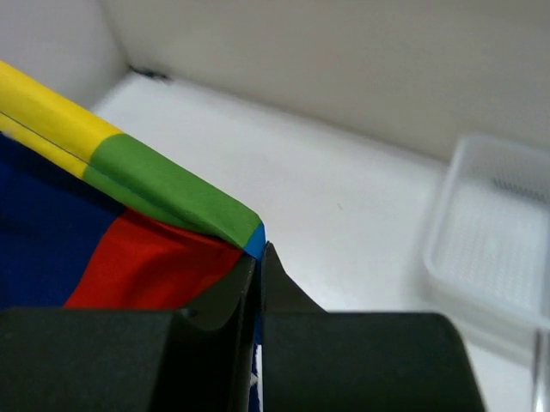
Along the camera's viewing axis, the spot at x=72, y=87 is 880 mm out.
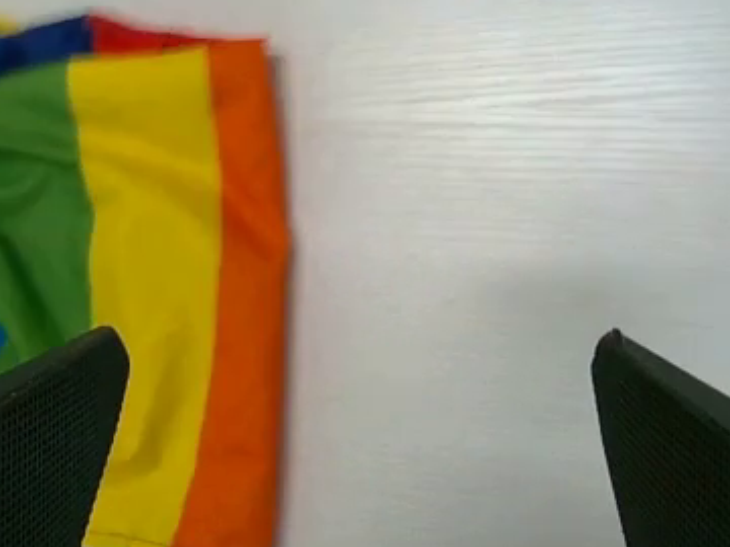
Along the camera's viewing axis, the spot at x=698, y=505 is 100 mm out.
